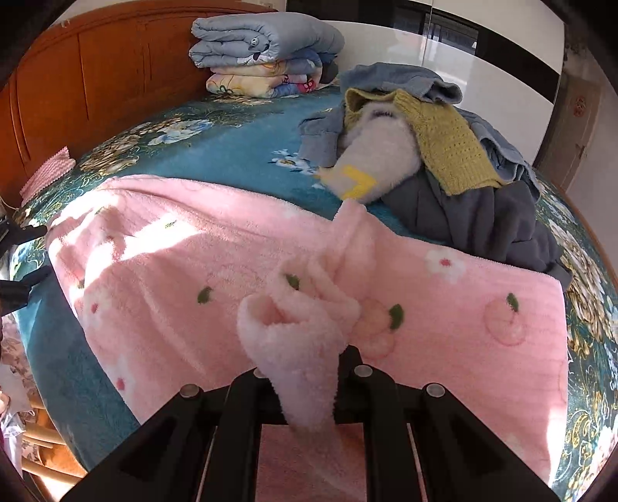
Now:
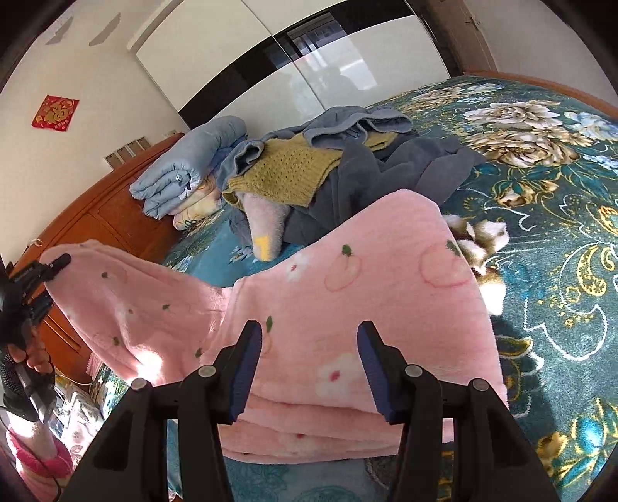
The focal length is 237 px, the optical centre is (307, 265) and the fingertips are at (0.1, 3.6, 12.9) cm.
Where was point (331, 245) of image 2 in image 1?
[494, 276]
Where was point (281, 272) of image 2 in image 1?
[421, 253]
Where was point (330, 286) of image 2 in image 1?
[491, 329]
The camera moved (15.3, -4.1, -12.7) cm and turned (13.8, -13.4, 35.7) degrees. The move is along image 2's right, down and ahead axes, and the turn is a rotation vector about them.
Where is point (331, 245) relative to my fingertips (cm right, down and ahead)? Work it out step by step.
In image 1: (494, 276)
Lens distortion: too large to triangulate
Depth ≈ 24.3 cm
Right of the camera = (x - centre x) * depth / focal length = (331 - 307) * 24.3 / 237 = 2.5 cm
Down from the camera = (y - centre y) * depth / focal length = (245 - 265) * 24.3 / 237 = -2.1 cm
Offset = (right, down, depth) - fingertips = (2.5, -2.1, 24.3) - (0.1, 3.6, 12.9) = (2.4, -5.7, 11.4) cm
Between the fingers? no
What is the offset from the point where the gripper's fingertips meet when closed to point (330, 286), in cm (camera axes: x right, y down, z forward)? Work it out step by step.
In image 1: (491, 329)
Lens distortion: too large to triangulate
Depth ≈ 21.3 cm
Right of the camera = (x - centre x) * depth / focal length = (330 - 307) * 21.3 / 237 = 2.1 cm
Down from the camera = (y - centre y) * depth / focal length = (286 - 265) * 21.3 / 237 = 1.9 cm
Offset = (right, down, depth) - fingertips = (2.1, 1.9, 21.3) - (0.1, 3.6, 12.9) = (2.0, -1.7, 8.4) cm
Between the fingers? no
